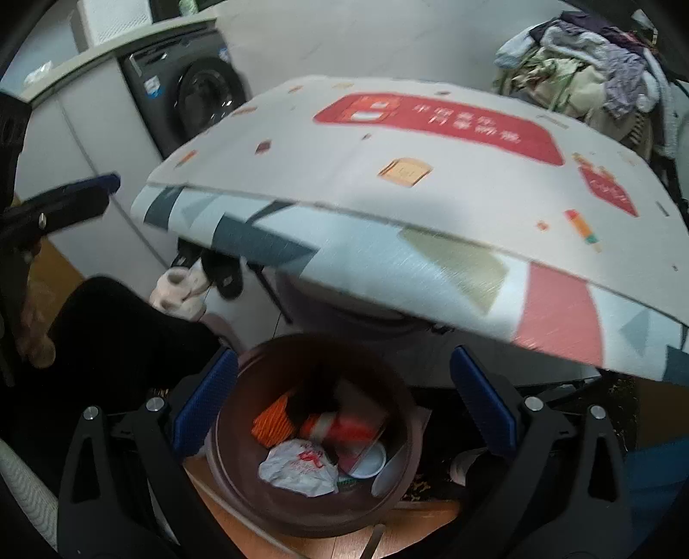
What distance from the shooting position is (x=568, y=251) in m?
0.159

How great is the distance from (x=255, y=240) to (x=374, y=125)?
0.750 feet

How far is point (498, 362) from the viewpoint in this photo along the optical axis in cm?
58.0

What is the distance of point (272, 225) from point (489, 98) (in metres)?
0.514

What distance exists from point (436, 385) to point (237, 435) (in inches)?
18.07

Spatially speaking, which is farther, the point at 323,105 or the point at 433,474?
the point at 433,474

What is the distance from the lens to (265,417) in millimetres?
353

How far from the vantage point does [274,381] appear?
368 mm

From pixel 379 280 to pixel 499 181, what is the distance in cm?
16.5

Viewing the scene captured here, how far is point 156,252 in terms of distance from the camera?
819 millimetres

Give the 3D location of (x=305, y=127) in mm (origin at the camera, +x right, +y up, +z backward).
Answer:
(-56, 215, -340)

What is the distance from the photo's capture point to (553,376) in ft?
1.698

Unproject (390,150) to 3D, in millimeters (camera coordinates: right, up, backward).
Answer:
(50, 138, -267)

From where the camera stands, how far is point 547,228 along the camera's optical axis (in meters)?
0.175

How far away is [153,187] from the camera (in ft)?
1.086

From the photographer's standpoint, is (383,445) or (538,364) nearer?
(383,445)

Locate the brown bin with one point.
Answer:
[241, 494]

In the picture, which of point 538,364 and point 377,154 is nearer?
point 377,154
